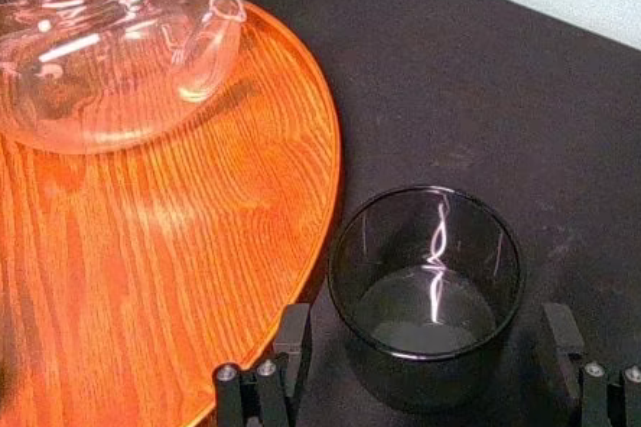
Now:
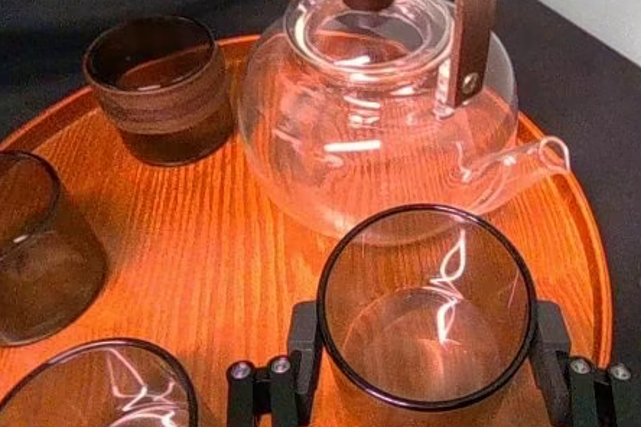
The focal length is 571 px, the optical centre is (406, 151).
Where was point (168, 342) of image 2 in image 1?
out of view
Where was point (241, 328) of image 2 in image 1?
out of view
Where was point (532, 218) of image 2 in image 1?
[277, 93]
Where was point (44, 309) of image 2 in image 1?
out of view
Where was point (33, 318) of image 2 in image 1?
out of view
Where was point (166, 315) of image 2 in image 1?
out of view
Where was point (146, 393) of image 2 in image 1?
out of view
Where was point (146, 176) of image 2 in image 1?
out of view
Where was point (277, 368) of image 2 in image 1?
on the gripper
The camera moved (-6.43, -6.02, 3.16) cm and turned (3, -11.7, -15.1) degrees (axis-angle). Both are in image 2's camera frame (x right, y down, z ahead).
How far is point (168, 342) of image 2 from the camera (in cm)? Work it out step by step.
Match in image 1: out of view, so can't triangulate
Depth by eye ~ 25.2 cm
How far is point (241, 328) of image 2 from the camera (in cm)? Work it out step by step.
Match in image 1: out of view, so can't triangulate
Depth by eye ~ 25.7 cm
